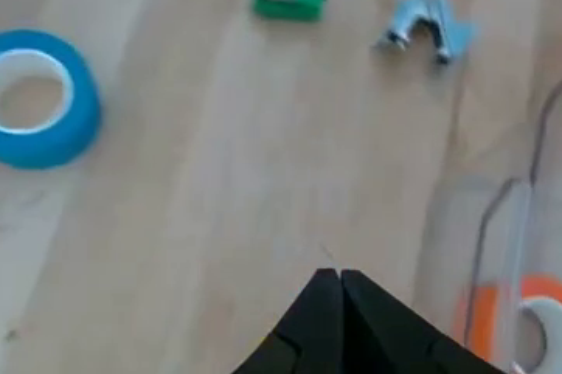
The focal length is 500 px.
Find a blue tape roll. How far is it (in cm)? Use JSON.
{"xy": [22, 53], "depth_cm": 23.3}
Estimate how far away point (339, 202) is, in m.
0.27
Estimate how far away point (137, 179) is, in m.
0.25
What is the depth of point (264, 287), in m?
0.25
